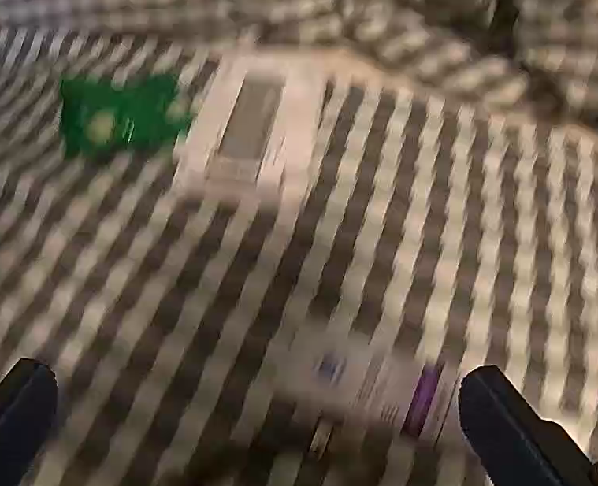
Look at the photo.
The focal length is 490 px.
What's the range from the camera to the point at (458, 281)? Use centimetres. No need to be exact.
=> 20 centimetres.
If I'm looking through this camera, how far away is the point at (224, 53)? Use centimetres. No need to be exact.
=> 29 centimetres.
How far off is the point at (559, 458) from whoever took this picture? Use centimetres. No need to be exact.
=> 8 centimetres.
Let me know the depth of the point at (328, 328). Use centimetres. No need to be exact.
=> 19 centimetres.
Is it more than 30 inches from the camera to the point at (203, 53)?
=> No.
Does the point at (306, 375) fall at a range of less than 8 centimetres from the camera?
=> No.
